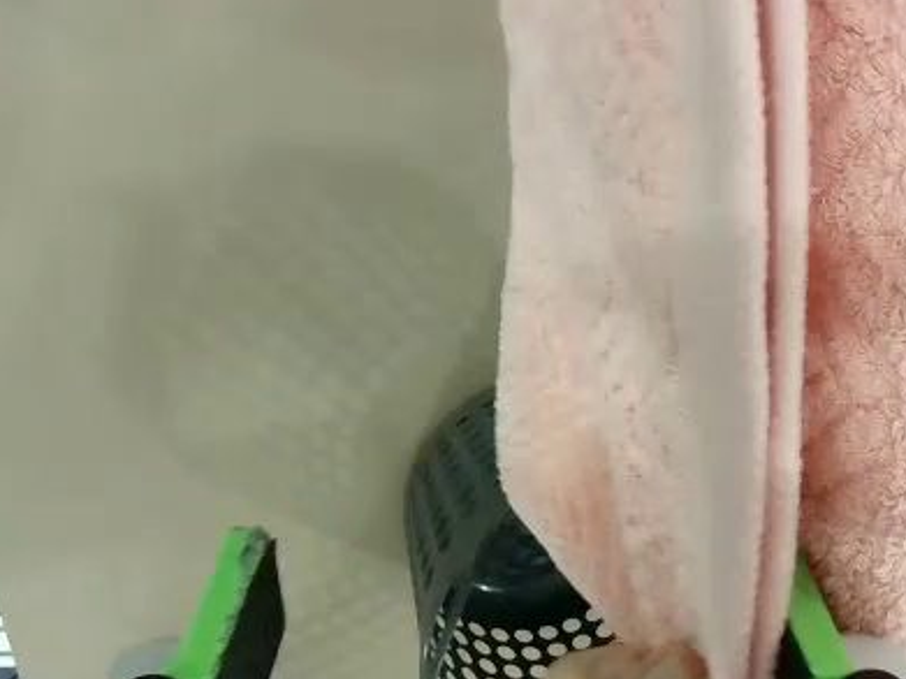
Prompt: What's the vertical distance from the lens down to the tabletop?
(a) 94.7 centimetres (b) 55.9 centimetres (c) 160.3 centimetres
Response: b

